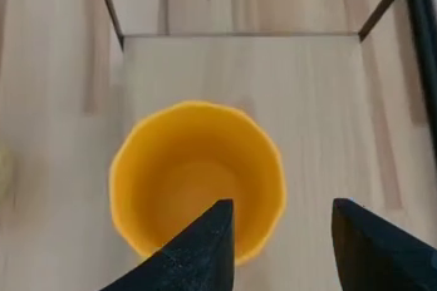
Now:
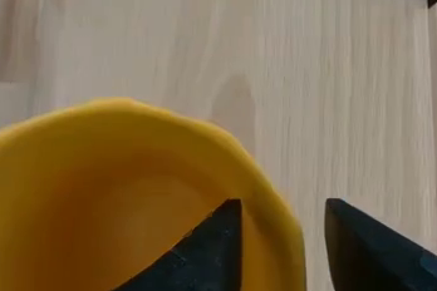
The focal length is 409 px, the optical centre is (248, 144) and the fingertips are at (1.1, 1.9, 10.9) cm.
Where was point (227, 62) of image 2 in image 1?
[238, 88]
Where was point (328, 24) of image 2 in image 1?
[298, 61]
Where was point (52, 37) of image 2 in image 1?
[131, 83]
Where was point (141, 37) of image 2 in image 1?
[185, 78]
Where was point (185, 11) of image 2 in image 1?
[210, 60]
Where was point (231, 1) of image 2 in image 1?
[238, 53]
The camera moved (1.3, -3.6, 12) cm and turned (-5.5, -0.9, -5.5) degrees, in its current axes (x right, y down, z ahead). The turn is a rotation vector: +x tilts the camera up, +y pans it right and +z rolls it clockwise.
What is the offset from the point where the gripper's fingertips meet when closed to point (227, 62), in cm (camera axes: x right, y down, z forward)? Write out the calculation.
In image 1: (238, 88)
Lens distortion: small, but the shift is too small to rely on once the turn is undone
Depth by eye ~ 20.1 cm
Right of the camera = (x - centre x) * depth / focal length = (227 - 248) * 20.1 / 409 = -1.0 cm
Down from the camera = (y - centre y) * depth / focal length = (62 - 144) * 20.1 / 409 = -4.0 cm
From the fingertips = (right, down, depth) - fingertips = (-1.0, -4.0, 20.1) - (1.1, 1.9, 10.9) = (-2.1, -5.9, 9.2) cm
Would closing now pinch that exact spot? no
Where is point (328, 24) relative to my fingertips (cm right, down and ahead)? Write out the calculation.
In image 1: (298, 61)
Lens distortion: small, but the shift is too small to rely on once the turn is undone
Depth by eye ~ 21.1 cm
Right of the camera = (x - centre x) * depth / focal length = (328 - 248) * 21.1 / 409 = 4.1 cm
Down from the camera = (y - centre y) * depth / focal length = (24 - 144) * 21.1 / 409 = -6.2 cm
From the fingertips = (right, down, depth) - fingertips = (4.1, -6.2, 21.1) - (1.1, 1.9, 10.9) = (3.0, -8.1, 10.2) cm
Would closing now pinch that exact spot? no
